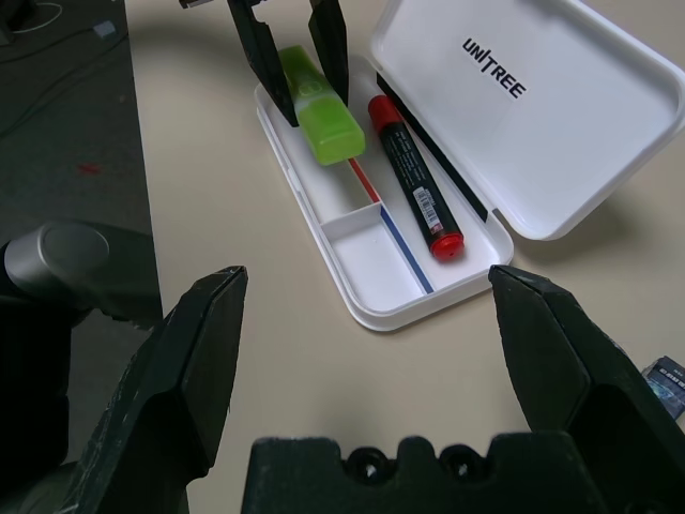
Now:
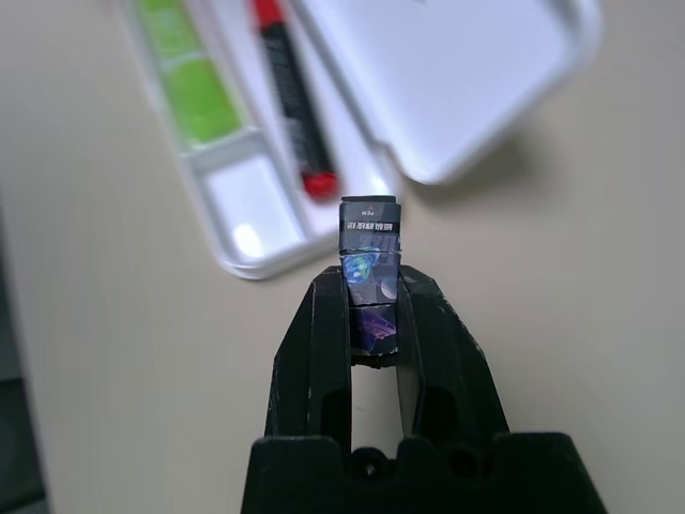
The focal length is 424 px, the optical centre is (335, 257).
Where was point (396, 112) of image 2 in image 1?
[503, 185]
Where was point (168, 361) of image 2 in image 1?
[307, 406]
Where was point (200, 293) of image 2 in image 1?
[335, 344]
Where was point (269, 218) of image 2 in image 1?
[394, 277]
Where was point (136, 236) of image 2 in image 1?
[276, 294]
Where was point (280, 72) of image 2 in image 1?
[397, 159]
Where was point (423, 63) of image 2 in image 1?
[526, 143]
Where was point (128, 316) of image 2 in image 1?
[270, 364]
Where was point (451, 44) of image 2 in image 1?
[552, 125]
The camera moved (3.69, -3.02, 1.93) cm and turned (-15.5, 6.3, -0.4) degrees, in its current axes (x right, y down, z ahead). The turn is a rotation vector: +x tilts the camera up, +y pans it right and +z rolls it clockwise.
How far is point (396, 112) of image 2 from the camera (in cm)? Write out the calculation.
Same point in image 1: (503, 185)
Lens distortion: small
Without the rotation = (503, 185) rotated by (15.5, -6.3, 0.4) degrees = (464, 65)
Parallax in x = 464 - 396 = 68 px
Pixels from centre = 464 - 335 = 129 px
Depth = (focal length * move right - pixels from centre * move ahead) / parallax = (424 * 3.69 - 129 * 1.93) / 68 = (1564.56 - 248.97) / 68 = 1315.59 / 68 = 19.3 cm
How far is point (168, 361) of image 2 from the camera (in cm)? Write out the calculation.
Same point in image 1: (307, 406)
Lens distortion: small
Without the rotation = (307, 406) rotated by (15.5, -6.3, 0.4) degrees = (262, 286)
Parallax in x = 262 - 168 = 94 px
Pixels from centre = 262 - 335 = -73 px
Depth = (focal length * move right - pixels from centre * move ahead) / parallax = (424 * 3.69 - (-73) * 1.93) / 94 = (1564.56 - (-140.89)) / 94 = 1705.45 / 94 = 18.1 cm
